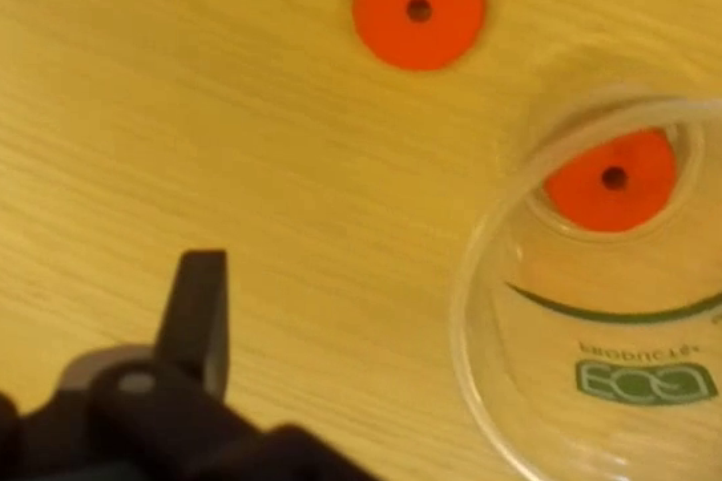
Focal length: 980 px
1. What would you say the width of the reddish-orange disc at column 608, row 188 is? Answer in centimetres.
3.5cm
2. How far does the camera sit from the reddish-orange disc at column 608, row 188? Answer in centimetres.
27.7cm
